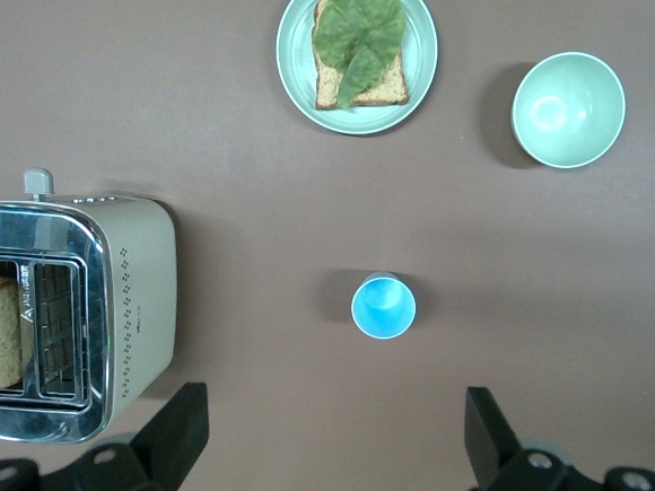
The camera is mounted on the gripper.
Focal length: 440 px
Question: Which side of the image centre has room free of the toaster at (88, 280), right or left?
A: right B: left
Answer: A

Question: If the camera pans steadily, which direction, left or right, keeps the toaster at (88, 280) in view the longest?
A: left B: right
Answer: A

